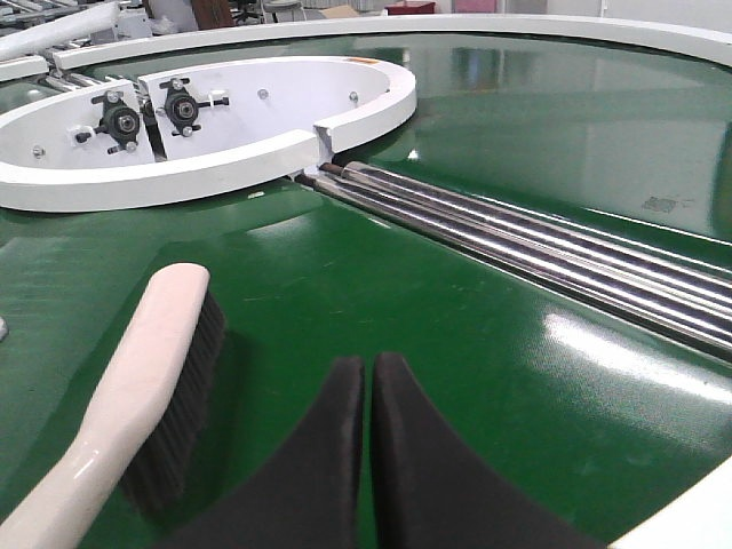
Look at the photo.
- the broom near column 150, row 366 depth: 27.9 cm
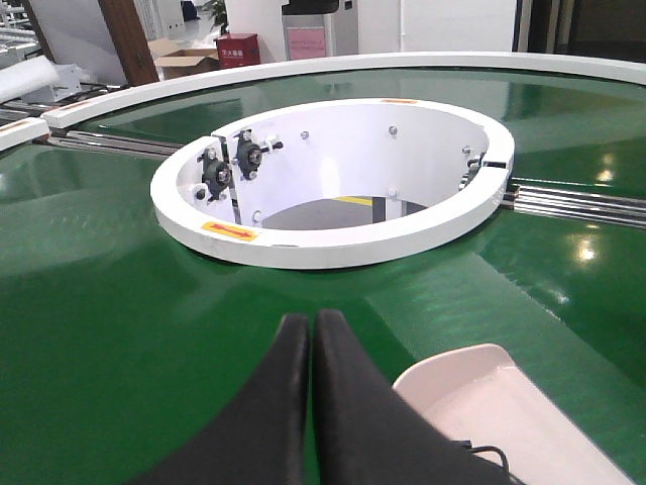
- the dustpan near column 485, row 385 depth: 42.7 cm
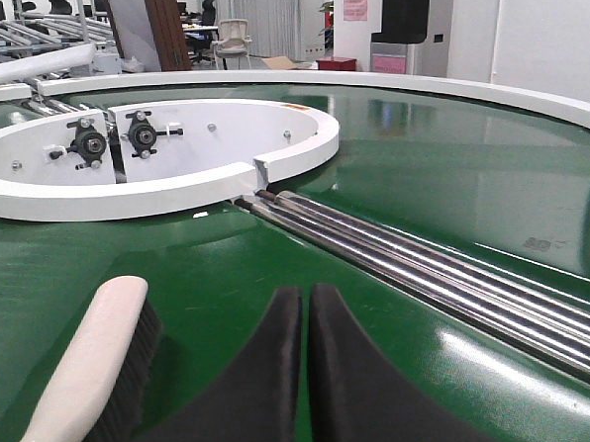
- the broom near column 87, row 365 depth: 28.4 cm
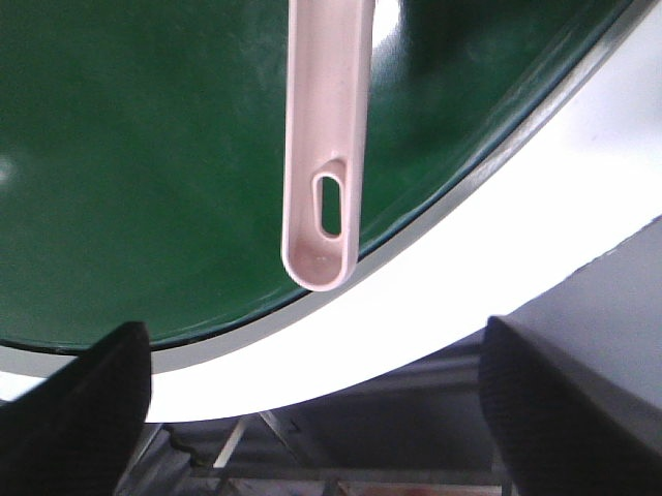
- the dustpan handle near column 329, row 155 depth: 20.3 cm
